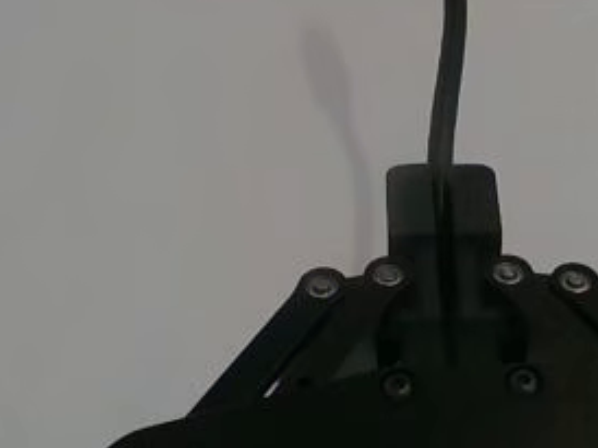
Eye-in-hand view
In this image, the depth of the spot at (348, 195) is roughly 320 millimetres.
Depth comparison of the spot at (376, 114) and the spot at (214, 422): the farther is the spot at (376, 114).
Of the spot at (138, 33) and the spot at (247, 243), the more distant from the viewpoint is the spot at (138, 33).
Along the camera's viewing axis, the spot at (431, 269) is 157 millimetres out.
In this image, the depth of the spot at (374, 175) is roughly 319 millimetres.
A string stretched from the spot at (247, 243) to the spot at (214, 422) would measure 211 millimetres.
